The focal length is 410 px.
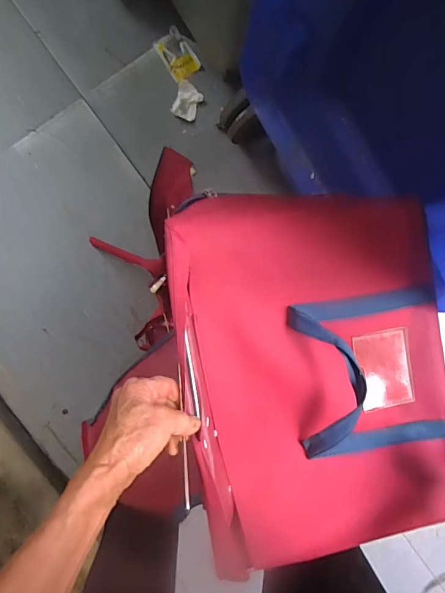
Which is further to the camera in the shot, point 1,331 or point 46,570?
point 1,331

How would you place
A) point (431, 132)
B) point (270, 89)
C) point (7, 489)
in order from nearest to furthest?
1. point (431, 132)
2. point (270, 89)
3. point (7, 489)

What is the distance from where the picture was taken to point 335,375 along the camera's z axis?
476mm

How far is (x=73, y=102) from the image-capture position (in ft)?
3.31

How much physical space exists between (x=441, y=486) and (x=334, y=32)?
1.807 feet

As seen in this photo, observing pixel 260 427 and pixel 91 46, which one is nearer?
pixel 260 427

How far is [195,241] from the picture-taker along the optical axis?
432mm

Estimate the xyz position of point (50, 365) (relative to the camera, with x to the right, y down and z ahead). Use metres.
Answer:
(-0.416, 0.166, 0.998)

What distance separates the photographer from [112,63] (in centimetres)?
103.3

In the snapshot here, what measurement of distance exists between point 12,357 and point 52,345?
96mm

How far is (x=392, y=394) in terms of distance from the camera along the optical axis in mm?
491

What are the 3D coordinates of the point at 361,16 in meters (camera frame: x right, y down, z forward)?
(0.148, -0.299, 0.441)

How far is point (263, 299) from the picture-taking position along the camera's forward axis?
0.46m

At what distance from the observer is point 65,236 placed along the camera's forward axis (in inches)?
39.70

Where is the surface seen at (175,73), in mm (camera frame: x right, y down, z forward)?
(-118, -553, 1025)

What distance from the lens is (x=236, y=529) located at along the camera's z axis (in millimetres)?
464

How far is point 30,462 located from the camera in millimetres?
958

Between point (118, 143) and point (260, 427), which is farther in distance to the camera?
point (118, 143)

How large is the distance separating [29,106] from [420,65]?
0.92 metres

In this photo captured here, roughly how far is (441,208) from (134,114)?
79.4cm

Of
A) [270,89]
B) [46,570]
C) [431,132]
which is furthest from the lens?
[270,89]

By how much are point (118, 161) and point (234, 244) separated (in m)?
0.67

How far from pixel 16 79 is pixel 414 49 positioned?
0.96m
